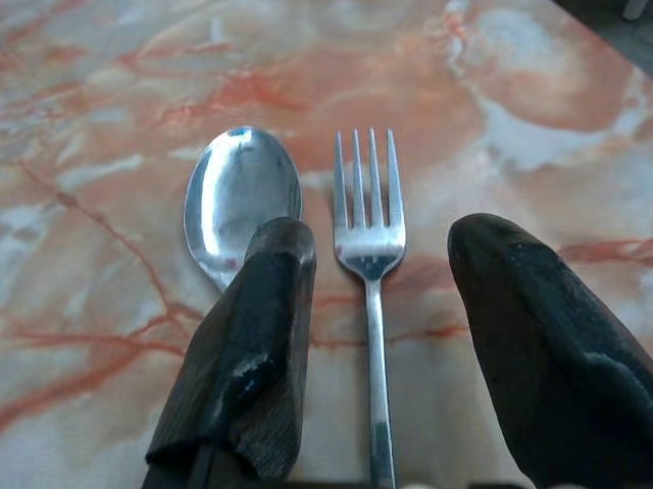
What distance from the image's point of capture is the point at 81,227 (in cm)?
16.2

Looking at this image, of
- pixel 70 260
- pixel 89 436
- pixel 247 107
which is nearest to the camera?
pixel 89 436

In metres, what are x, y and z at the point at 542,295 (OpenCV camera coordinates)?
(0.034, 0.008, 0.064)

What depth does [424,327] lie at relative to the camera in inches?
4.80

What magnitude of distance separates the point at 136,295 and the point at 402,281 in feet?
0.294

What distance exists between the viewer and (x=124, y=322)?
0.135 meters

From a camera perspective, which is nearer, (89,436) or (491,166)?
(89,436)

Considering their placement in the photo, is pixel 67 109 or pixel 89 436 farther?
pixel 67 109

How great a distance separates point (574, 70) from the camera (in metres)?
0.183

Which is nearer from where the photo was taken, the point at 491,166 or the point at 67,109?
the point at 491,166

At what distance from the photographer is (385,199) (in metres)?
0.150

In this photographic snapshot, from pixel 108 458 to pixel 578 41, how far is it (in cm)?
25.1

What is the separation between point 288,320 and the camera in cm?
6.4

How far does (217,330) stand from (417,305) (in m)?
0.078

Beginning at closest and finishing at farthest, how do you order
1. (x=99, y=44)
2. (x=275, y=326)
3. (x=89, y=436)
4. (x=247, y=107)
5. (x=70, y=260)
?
(x=275, y=326) < (x=89, y=436) < (x=70, y=260) < (x=247, y=107) < (x=99, y=44)

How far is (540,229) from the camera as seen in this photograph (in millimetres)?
137

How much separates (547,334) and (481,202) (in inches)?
3.63

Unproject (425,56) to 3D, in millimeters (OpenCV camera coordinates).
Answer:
(49, -92, 202)

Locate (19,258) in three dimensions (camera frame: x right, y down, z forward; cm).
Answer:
(-11.6, 0.6, 15.7)

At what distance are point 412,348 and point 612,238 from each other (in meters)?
0.075

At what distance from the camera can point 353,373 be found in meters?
0.116

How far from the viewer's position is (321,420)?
110 mm
